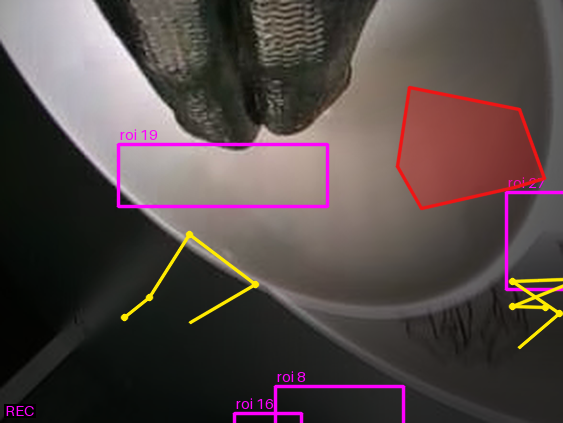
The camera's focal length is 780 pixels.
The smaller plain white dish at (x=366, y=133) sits 6.6 inches from the camera.
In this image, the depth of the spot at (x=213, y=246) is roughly 7.1 inches.
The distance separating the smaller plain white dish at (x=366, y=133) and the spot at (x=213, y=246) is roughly 1.8 inches.
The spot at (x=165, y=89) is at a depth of 3.2 inches.
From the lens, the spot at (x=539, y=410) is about 7.0 inches away.
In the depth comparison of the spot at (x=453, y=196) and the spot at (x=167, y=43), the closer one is the spot at (x=167, y=43).
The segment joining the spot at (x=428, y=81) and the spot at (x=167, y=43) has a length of 3.7 inches.
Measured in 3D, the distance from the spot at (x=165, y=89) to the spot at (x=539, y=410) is 5.3 inches.
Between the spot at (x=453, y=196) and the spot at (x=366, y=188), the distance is 1.0 inches.
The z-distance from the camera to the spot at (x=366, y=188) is 6.5 inches.
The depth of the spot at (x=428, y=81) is 6.1 inches.
